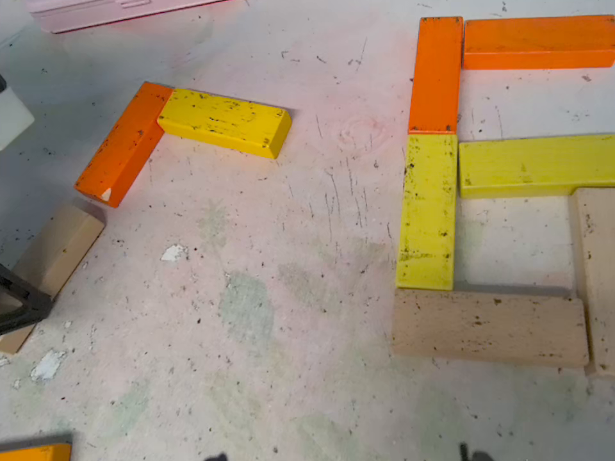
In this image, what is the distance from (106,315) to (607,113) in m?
0.32

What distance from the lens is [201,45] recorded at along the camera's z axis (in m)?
0.35

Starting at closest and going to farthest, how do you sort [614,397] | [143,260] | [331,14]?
[614,397] < [143,260] < [331,14]

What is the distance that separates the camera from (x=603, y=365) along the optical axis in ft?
0.61

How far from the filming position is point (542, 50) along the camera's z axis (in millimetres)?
258

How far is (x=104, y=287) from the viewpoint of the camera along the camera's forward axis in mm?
283

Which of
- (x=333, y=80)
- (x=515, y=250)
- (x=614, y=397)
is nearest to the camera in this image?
(x=614, y=397)

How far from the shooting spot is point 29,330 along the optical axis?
27.7 centimetres

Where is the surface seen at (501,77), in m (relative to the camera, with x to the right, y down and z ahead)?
(0.127, -0.093, 0.273)

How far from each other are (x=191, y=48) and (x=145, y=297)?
0.19m

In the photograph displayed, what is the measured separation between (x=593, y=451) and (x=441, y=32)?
237 millimetres

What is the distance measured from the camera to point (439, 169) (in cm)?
24.2

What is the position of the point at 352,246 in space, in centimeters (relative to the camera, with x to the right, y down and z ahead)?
(2.7, 0.9, 25.2)

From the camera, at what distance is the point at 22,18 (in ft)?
1.40

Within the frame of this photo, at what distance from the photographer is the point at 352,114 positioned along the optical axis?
0.29 meters

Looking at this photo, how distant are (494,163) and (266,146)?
138 millimetres

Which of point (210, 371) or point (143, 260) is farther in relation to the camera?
point (143, 260)

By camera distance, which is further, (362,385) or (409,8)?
(409,8)

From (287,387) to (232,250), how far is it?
8.5 cm

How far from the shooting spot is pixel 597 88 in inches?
9.99

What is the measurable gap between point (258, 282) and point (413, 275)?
0.09 m

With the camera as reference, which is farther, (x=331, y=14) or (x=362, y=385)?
(x=331, y=14)

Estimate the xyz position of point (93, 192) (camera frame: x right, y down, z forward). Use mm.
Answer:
(-141, -24, 297)
